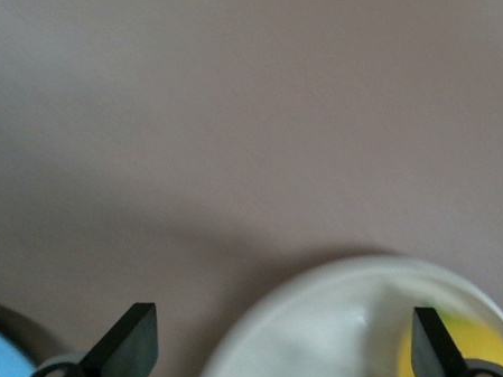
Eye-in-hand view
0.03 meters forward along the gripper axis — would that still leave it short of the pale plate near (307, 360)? Yes.
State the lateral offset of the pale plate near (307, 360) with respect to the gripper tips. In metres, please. Right 0.008 meters.
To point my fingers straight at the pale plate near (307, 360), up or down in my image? Down.
